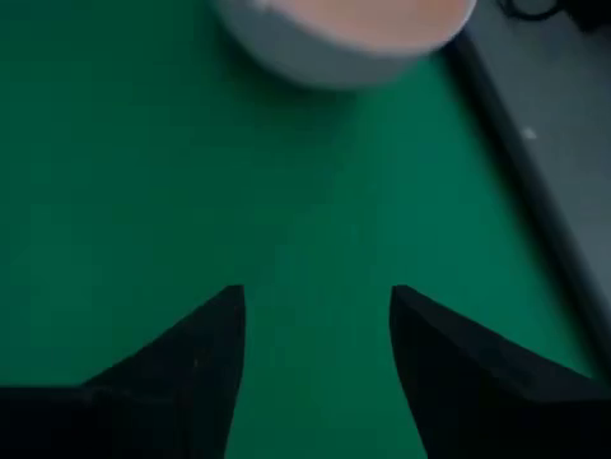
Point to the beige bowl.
column 345, row 31
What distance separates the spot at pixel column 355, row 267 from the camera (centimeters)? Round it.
29
